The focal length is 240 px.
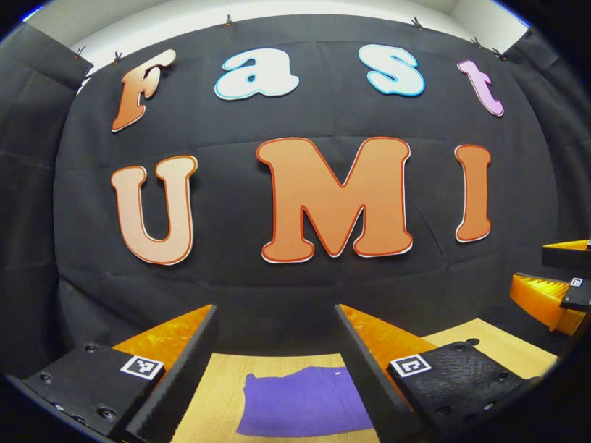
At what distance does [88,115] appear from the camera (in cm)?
50.7

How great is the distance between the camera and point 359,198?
0.51 meters

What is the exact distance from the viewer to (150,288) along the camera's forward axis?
0.56 meters

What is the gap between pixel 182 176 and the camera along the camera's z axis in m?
0.51

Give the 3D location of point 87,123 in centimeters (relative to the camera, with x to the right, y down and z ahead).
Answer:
(-74.2, -40.7, 50.8)

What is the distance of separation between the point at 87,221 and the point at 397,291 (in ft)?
3.17

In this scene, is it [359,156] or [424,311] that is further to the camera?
[424,311]

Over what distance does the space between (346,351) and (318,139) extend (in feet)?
1.62

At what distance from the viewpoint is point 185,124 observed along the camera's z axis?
0.51 m

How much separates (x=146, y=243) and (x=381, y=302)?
672mm

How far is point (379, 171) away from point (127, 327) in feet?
3.17

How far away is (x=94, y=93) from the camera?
51.4 cm

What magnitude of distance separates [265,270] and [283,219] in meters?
0.15

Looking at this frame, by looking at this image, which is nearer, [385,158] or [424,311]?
[385,158]

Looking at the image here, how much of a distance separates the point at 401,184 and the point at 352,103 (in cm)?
25.6

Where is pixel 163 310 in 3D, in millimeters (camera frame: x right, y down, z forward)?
(-389, 313, 568)

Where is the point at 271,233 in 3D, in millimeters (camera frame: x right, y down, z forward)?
(-54, 32, 535)

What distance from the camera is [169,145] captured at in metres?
0.51

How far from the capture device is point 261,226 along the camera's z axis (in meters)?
0.53

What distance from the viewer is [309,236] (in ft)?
1.76

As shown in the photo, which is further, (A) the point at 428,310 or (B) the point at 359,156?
(A) the point at 428,310
